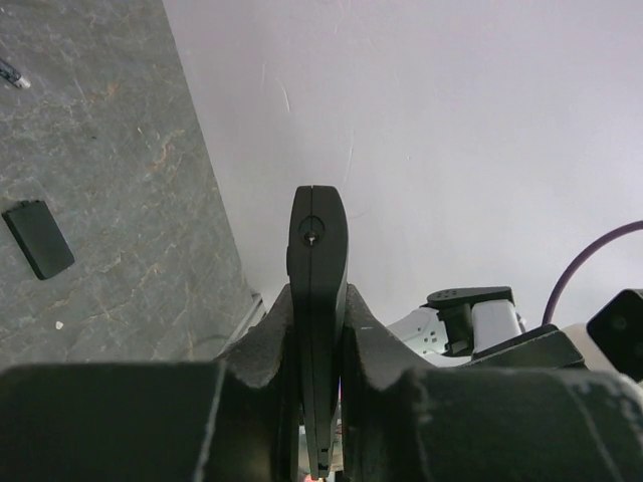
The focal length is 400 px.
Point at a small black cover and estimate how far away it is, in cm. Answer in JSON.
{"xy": [32, 225], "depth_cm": 29.9}
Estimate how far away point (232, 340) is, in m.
0.637
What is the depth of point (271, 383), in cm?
6.2
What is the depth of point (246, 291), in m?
0.766
